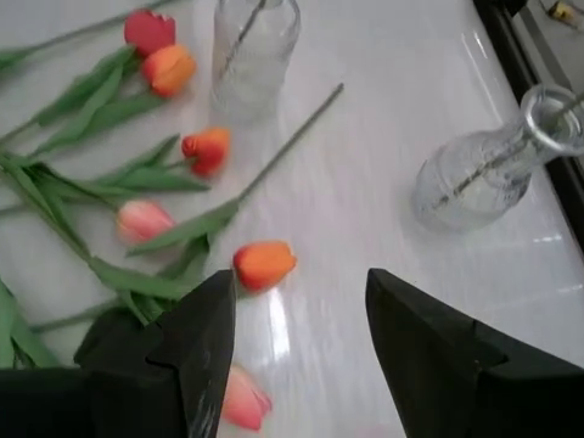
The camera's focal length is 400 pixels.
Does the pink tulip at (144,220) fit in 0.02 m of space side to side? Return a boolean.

False

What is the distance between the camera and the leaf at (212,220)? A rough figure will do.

0.30 m.

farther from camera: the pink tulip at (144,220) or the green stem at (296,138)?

The green stem.

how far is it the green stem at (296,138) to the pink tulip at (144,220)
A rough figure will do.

0.16 m.

